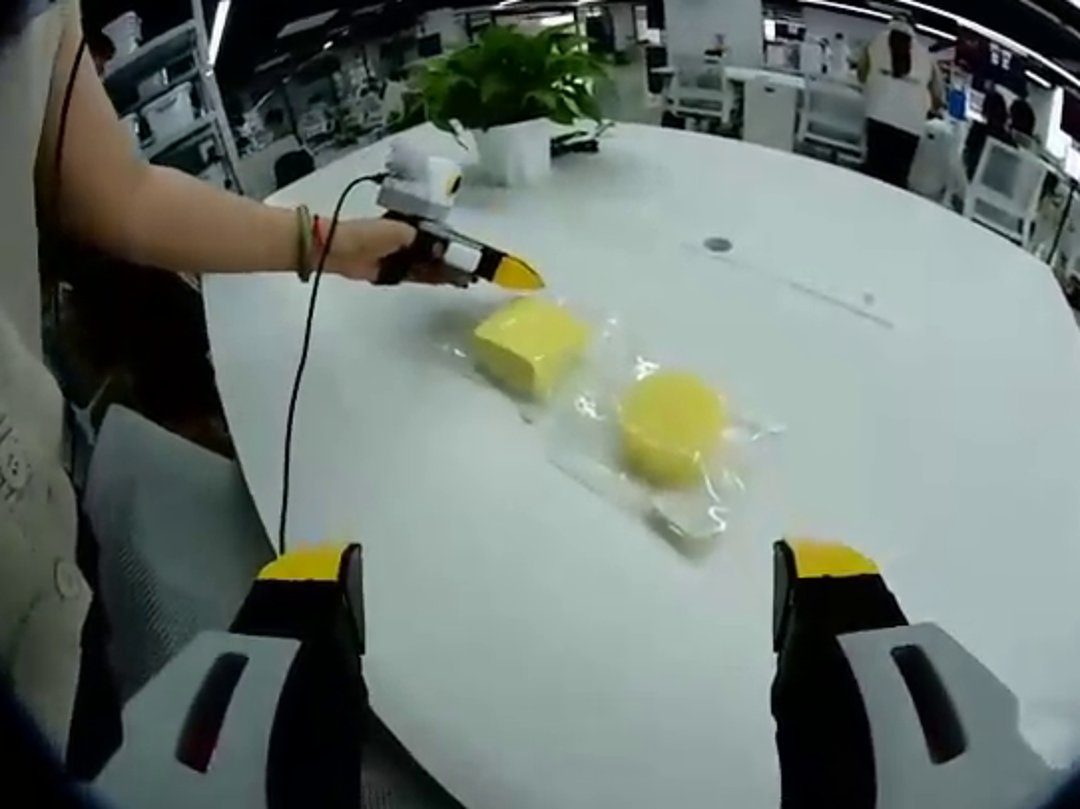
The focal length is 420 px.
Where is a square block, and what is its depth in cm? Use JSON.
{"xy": [531, 339], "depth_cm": 36.3}
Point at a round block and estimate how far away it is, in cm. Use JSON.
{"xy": [672, 425], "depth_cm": 28.3}
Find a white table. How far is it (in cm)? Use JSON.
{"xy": [885, 391], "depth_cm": 31.5}
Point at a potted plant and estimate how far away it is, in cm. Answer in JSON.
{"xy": [507, 92], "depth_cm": 61.8}
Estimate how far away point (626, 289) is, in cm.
47.0
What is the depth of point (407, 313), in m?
0.49
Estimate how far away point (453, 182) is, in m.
0.38
